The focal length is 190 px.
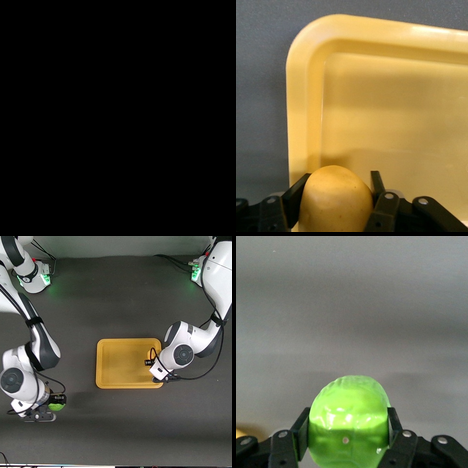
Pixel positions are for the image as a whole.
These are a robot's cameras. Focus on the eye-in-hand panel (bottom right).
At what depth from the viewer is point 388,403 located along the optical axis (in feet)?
0.511

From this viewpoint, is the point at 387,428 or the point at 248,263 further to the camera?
the point at 248,263

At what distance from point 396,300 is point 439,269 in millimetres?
76

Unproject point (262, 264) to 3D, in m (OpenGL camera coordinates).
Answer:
(-0.132, 0.129, -0.278)

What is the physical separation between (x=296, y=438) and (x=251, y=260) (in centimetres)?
27.3

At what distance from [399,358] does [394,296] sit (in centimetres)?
9.2

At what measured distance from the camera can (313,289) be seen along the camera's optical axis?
0.277 metres

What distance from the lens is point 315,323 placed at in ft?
0.923

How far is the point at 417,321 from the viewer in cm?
27.2

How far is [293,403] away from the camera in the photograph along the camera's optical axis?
0.965 ft

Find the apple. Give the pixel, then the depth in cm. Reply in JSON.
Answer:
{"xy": [348, 425], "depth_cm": 11.9}

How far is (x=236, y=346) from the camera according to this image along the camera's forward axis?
29.2 cm

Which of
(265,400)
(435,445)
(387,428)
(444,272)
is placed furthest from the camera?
(265,400)

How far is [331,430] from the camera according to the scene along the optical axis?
12.0cm

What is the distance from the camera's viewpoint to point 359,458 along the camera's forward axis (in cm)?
11.9

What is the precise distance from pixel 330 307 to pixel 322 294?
0.022 metres

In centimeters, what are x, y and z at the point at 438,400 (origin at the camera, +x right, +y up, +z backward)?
(13.3, -7.4, -28.1)

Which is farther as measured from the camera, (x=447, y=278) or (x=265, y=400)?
(x=265, y=400)
